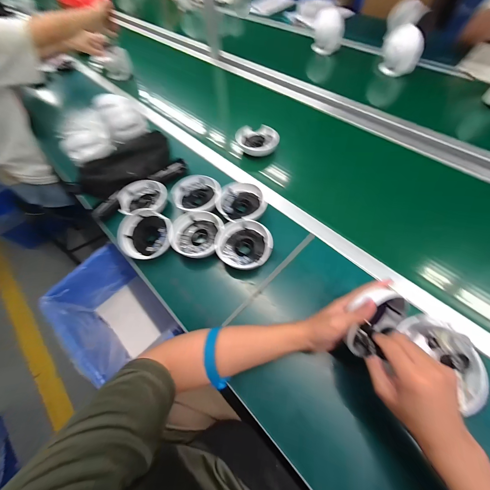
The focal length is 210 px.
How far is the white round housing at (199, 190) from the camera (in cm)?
56.5
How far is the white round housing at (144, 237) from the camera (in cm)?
51.5
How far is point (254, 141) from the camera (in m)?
0.653
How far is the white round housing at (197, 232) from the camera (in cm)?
51.0
